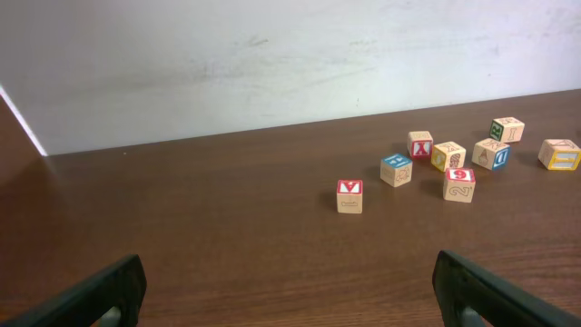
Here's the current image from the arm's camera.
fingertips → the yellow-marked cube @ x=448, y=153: 375 mm
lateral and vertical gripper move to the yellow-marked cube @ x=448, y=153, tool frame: 215 mm to the right and 90 mm down
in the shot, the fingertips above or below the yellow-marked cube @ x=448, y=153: below
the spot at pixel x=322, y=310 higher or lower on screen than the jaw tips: lower
